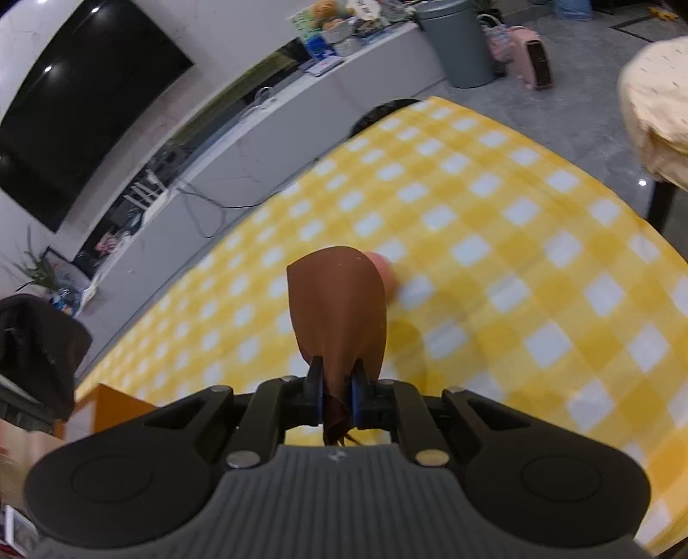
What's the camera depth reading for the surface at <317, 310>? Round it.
14 centimetres.
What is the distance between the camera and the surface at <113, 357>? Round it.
55 centimetres.
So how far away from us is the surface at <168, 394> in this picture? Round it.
38 centimetres.
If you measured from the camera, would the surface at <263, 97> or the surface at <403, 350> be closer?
The surface at <403, 350>.
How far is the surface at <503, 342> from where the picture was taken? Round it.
21 centimetres.
